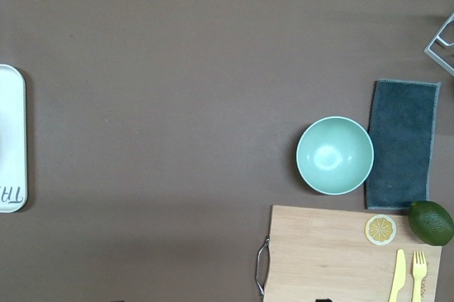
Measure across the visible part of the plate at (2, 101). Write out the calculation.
Real size ≈ 26.6 cm
Edge pixels: (2, 64), (2, 212)
Size in pixels = 212 - 64 = 148 px
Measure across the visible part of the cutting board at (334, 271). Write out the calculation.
Real size ≈ 32.2 cm
Edge pixels: (269, 266), (437, 279)
Size in pixels = sqrt((437 - 269)^2 + (279 - 266)^2) = 169 px
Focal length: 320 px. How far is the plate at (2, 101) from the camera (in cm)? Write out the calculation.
Depth = focal length * real size / size in pixels = 320 * 26.6 / 148 = 57.5 cm
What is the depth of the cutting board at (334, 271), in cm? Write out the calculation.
Depth = focal length * real size / size in pixels = 320 * 32.2 / 169 = 61.0 cm
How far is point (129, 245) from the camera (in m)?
0.595
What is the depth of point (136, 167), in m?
0.585
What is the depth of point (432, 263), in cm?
59.9
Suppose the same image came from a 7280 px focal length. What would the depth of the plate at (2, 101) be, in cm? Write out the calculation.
Depth = focal length * real size / size in pixels = 7280 * 26.6 / 148 = 1308.4 cm
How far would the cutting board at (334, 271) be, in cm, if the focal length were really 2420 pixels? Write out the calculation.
Depth = focal length * real size / size in pixels = 2420 * 32.2 / 169 = 461.1 cm
